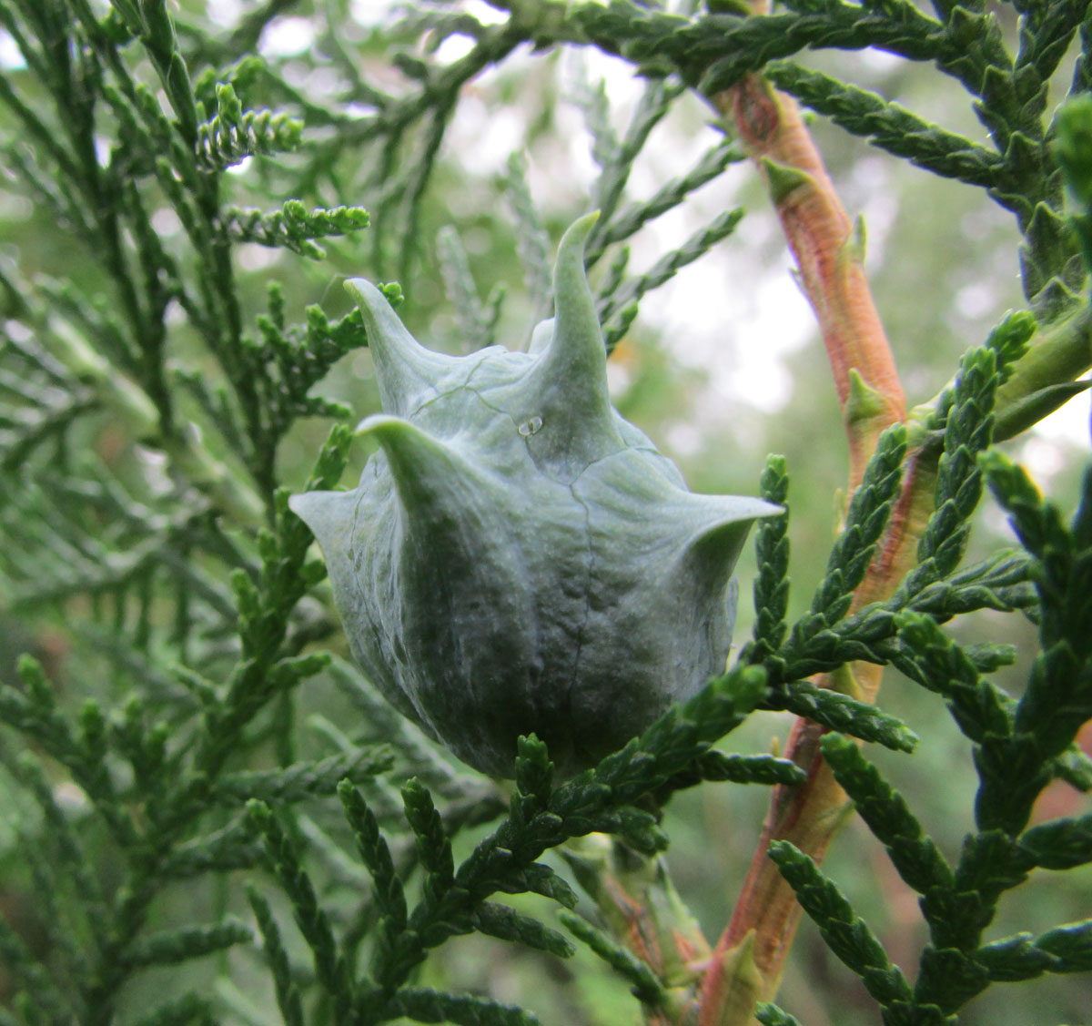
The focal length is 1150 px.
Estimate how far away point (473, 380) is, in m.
0.05
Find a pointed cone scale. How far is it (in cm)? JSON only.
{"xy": [572, 360], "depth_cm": 4.3}
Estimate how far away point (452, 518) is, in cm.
4.1
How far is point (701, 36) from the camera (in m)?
0.06
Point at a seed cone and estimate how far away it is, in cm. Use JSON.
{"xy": [526, 543], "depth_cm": 4.2}
